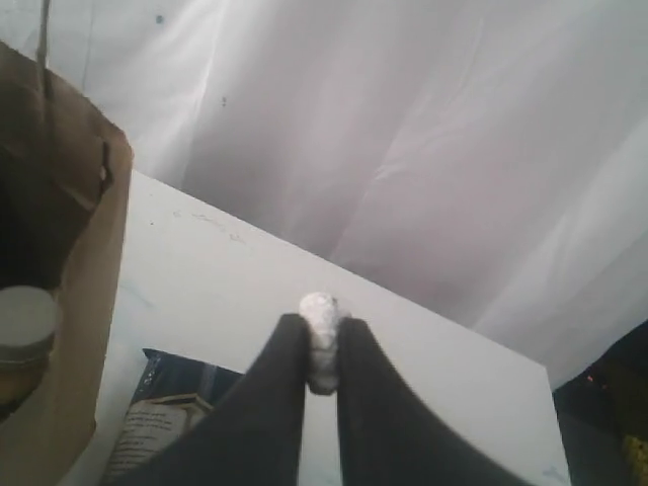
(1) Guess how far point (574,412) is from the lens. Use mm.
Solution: around 1649 mm
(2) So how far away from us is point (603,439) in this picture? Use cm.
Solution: around 160.9 cm
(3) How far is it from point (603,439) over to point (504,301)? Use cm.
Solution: around 123.5 cm
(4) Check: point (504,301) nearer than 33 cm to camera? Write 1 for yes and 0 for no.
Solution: 0
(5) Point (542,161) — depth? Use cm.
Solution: around 59.1 cm
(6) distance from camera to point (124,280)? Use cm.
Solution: around 47.7 cm
